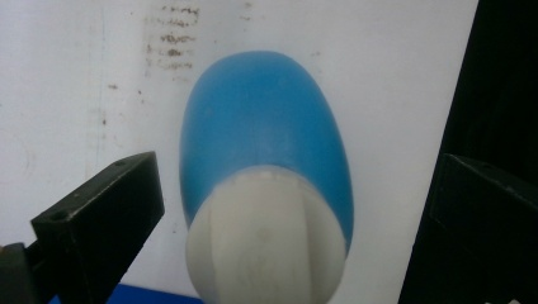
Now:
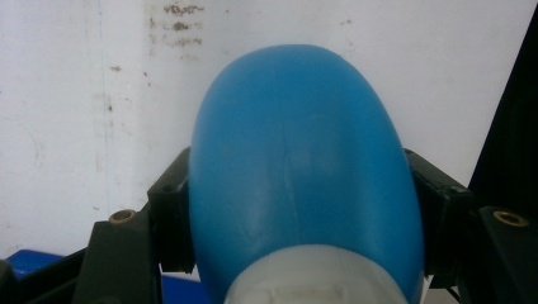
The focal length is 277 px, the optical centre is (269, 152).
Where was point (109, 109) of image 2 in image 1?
[103, 123]
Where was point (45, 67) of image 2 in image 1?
[47, 84]
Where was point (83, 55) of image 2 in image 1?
[84, 74]
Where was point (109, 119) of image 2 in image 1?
[102, 132]
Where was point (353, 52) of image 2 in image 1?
[322, 79]
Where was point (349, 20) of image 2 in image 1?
[318, 53]
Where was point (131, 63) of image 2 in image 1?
[127, 83]
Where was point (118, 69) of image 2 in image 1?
[115, 87]
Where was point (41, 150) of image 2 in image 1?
[32, 160]
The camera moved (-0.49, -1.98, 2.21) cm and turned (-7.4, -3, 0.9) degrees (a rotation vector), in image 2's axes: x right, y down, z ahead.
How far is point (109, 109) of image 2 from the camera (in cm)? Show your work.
Same point in image 1: (103, 123)
Lens distortion: small
Corrected for the turn = (103, 123) rotated by (7.4, 3, -0.9) degrees = (118, 90)
Shift in y = 90 - 109 = -19 px
Pixels from centre = 90 - 152 = -62 px
Depth = (focal length * move down - pixels from centre * move ahead) / shift = (277 * (-1.98) - (-62) * 2.21) / (-19) = (-548.46 - (-137.02)) / (-19) = -411.44 / (-19) = 21.7 cm
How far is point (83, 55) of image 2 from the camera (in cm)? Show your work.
Same point in image 1: (84, 74)
Lens distortion: small
Corrected for the turn = (84, 74) rotated by (7.4, 3, -0.9) degrees = (95, 40)
Shift in y = 40 - 55 = -15 px
Pixels from centre = 40 - 152 = -112 px
Depth = (focal length * move down - pixels from centre * move ahead) / shift = (277 * (-1.98) - (-112) * 2.21) / (-15) = (-548.46 - (-247.52)) / (-15) = -300.94 / (-15) = 20.1 cm
